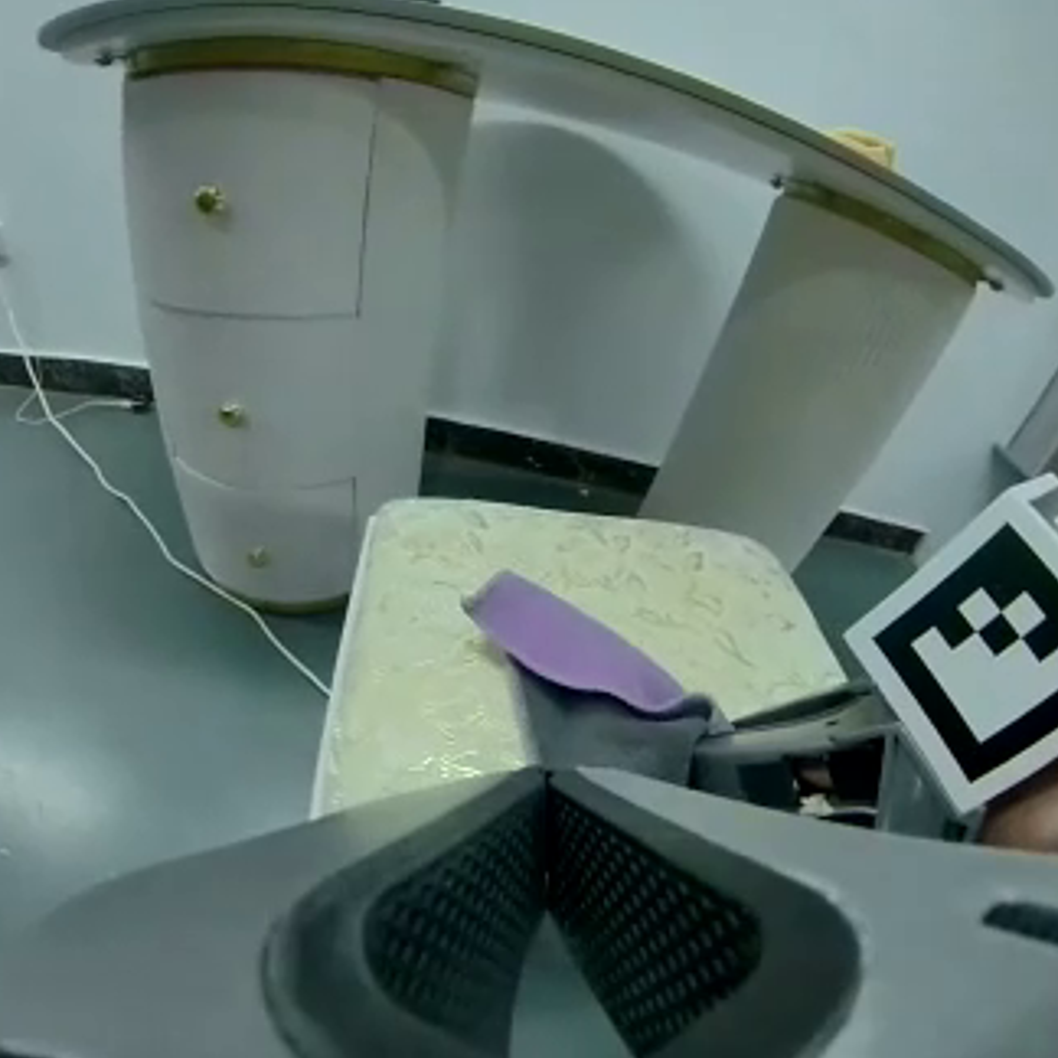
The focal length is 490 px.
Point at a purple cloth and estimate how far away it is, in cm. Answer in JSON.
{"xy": [537, 625], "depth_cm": 26.5}
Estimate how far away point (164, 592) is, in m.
0.70
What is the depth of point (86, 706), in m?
0.54
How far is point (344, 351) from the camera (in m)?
0.49
